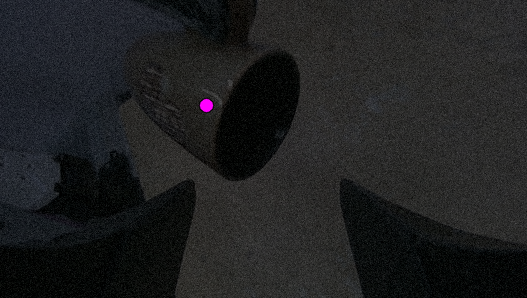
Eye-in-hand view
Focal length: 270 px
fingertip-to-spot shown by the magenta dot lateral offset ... Left 2.3 cm
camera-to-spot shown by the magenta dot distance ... 10.6 cm
